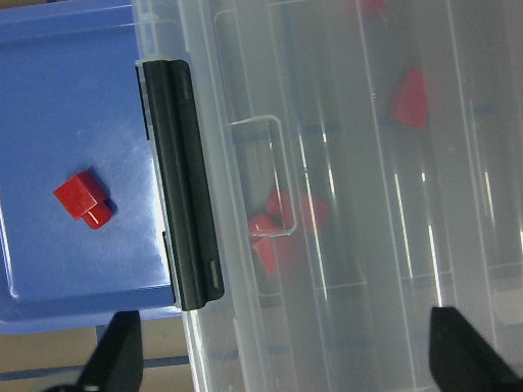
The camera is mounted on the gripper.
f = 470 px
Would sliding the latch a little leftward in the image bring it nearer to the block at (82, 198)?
yes
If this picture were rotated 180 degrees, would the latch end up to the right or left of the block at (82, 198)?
left
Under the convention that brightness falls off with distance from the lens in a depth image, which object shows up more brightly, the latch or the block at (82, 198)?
the latch
